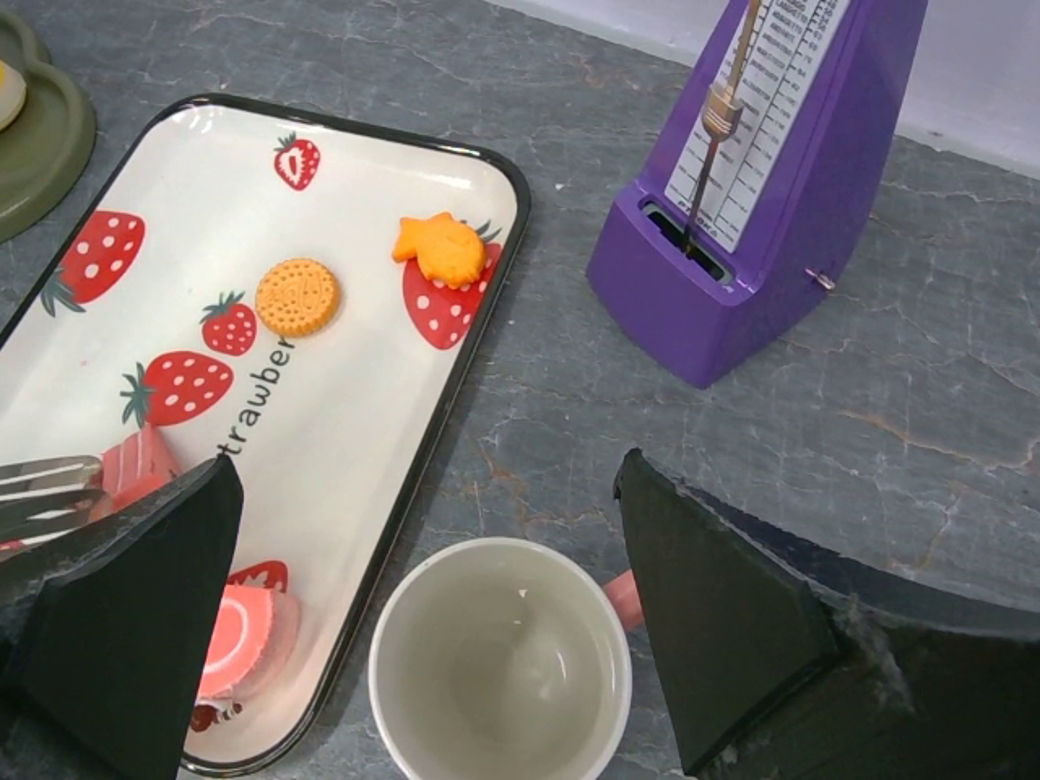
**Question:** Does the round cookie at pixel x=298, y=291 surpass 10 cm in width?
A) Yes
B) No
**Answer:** B

